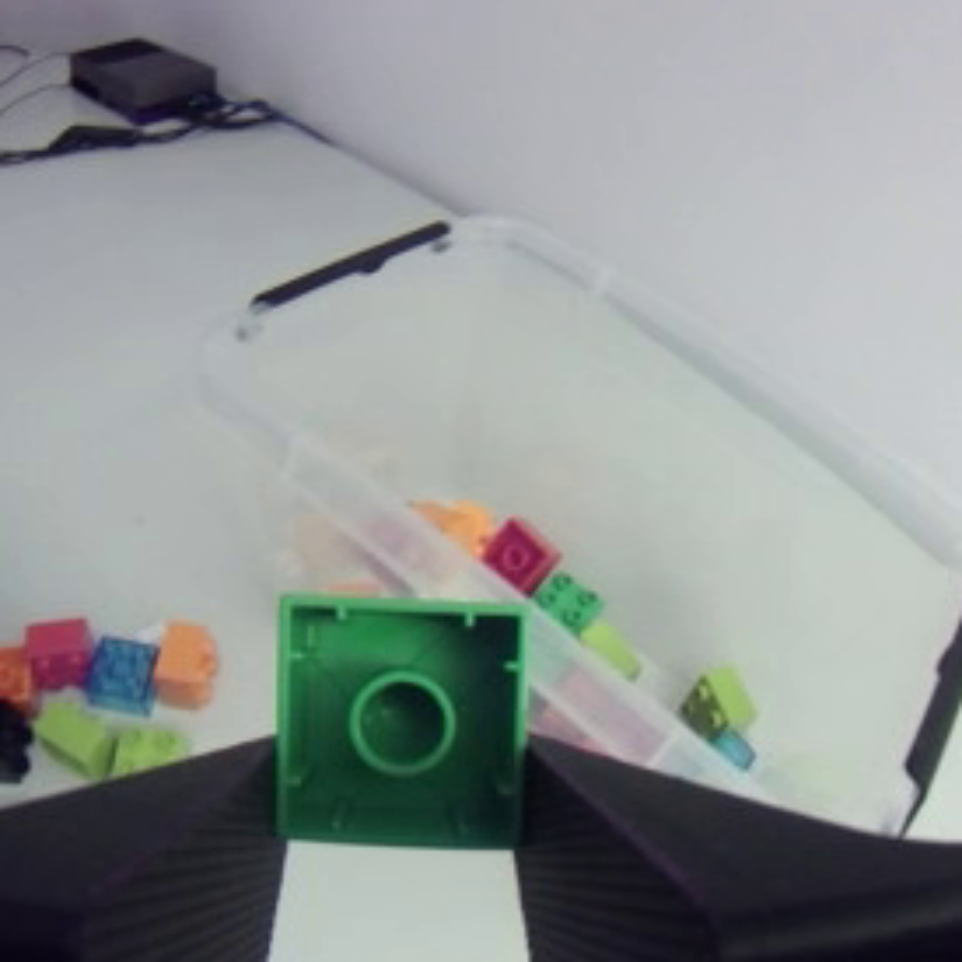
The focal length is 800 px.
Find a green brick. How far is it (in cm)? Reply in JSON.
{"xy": [397, 669], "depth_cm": 9.9}
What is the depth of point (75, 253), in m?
0.635
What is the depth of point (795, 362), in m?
0.546
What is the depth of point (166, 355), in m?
0.548
